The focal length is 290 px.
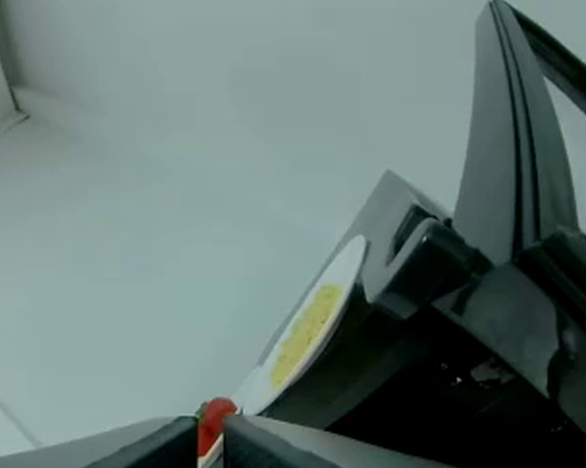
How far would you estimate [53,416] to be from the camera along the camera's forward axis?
18.74 inches

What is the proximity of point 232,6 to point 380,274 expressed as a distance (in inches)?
31.30

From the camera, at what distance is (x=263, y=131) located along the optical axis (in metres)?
0.826

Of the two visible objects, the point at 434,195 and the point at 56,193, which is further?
the point at 56,193

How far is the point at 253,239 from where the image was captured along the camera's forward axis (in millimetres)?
1008

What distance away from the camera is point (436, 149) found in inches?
26.98

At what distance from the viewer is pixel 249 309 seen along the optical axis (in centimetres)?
85.7

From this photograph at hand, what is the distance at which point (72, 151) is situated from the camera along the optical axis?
1036mm

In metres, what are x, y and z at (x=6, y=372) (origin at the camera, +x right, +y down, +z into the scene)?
(-0.754, 0.364, 0.481)

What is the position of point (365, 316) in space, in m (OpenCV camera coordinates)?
(0.037, 0.040, 0.144)

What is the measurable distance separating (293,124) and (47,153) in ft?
3.576

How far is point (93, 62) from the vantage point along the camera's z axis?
84.4 centimetres

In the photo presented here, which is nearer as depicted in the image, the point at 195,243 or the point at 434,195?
the point at 434,195

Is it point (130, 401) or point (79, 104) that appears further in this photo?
point (79, 104)

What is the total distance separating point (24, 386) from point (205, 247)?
0.699m

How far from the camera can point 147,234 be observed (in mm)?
900

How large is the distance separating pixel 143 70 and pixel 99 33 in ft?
0.754

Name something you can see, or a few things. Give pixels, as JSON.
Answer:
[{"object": "yellow plate", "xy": [309, 324]}]
